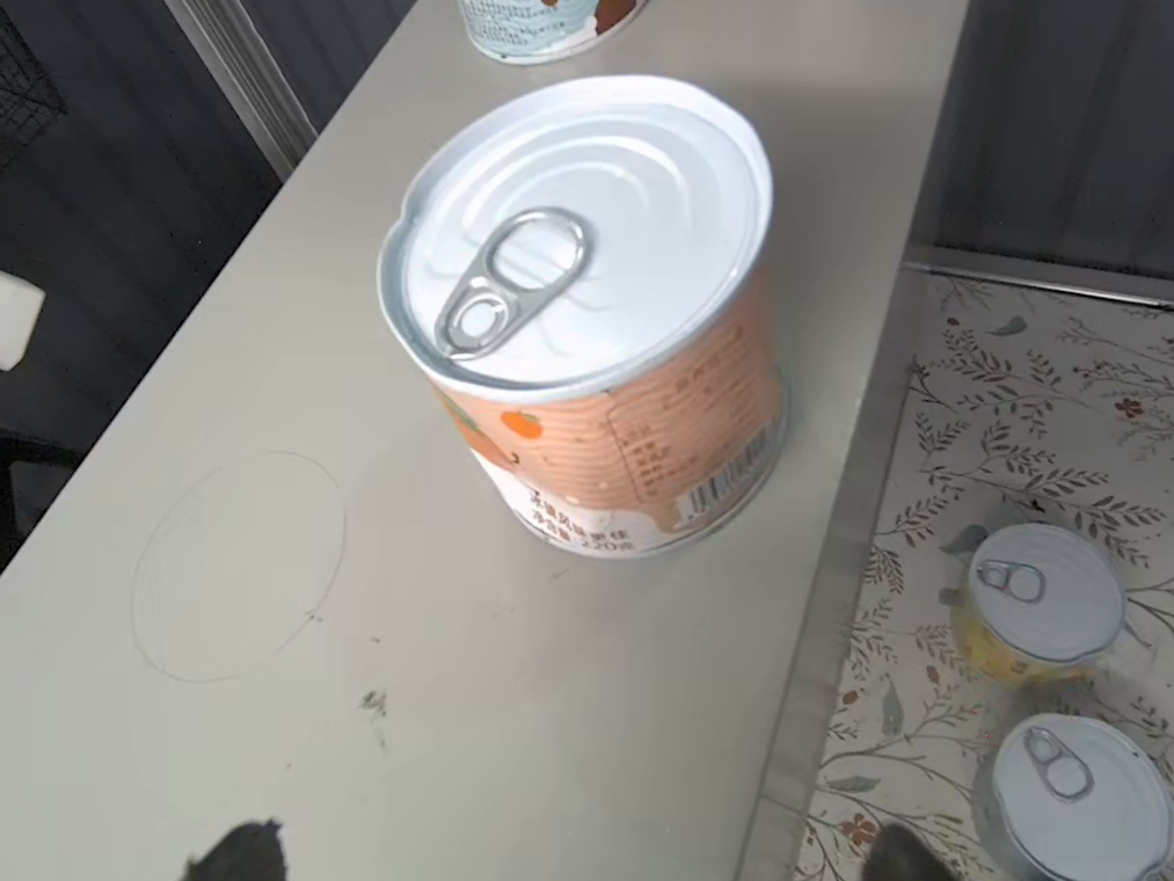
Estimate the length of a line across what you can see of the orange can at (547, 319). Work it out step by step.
Physical size ≈ 6.6 cm
Opposite edges: (391, 327), (764, 310)
Size in the image = √((764 - 391)² + (327 - 310)²) = 373 px
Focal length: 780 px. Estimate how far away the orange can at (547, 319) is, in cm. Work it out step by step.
Distance from the camera = focal length · physical size / size in the image = 780 · 6.6 / 373 = 13.8 cm
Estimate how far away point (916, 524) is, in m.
0.52
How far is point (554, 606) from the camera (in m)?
0.17
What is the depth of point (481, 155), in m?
0.16
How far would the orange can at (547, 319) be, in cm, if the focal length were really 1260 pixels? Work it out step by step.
Distance from the camera = focal length · physical size / size in the image = 1260 · 6.6 / 373 = 22.3 cm
